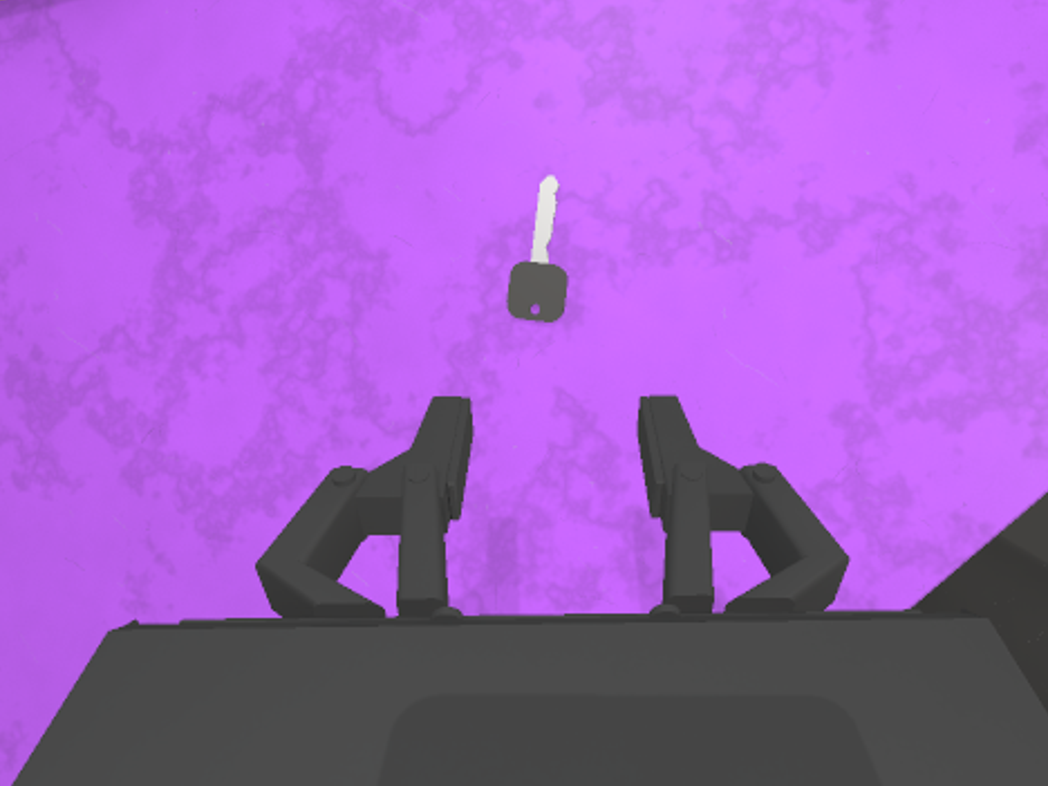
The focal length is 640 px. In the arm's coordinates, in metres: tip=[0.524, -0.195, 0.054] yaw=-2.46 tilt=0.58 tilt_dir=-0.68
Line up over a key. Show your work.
Key: at (538, 272)
Where the gripper would land: (584, 382)
Gap right in the picture: about -0.016 m
Gap up in the picture: about 0.042 m
Picture right, in the arm's axes = (cos(yaw), sin(yaw)) = (cos(-2.46), sin(-2.46)) = (-0.777, -0.630)
Picture up, in the arm's axes = (-sin(yaw), cos(yaw)) = (0.630, -0.777)
Move = gap right * picture right + gap up * picture up = -0.016 * (-0.777, -0.630) + 0.042 * (0.630, -0.777) = (0.039, -0.023) m
New position = tip + move = (0.524, -0.195) + (0.039, -0.023) = (0.563, -0.218) m
Length of the move = sqrt(0.039^2 + (-0.023)^2) = 0.045 m
Lined up to begin with (within 0.02 m)? 0.045 >= 0.02, so no
